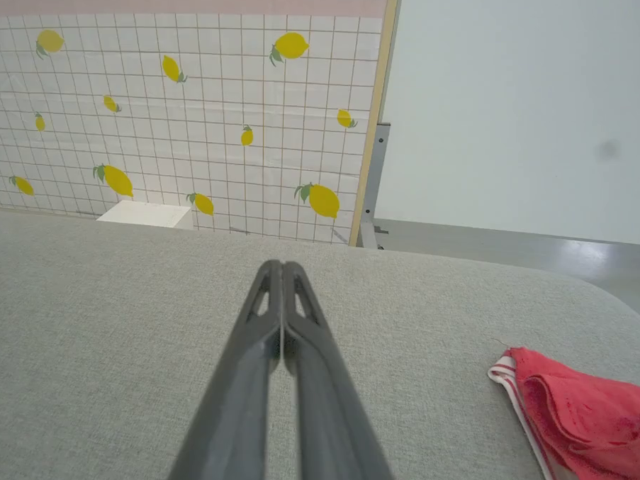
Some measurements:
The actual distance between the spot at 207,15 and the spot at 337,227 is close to 588 mm.
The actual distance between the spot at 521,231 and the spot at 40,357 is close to 1207 mm.
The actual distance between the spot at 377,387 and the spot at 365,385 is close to 9 mm.
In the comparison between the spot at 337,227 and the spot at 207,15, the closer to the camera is the spot at 207,15.
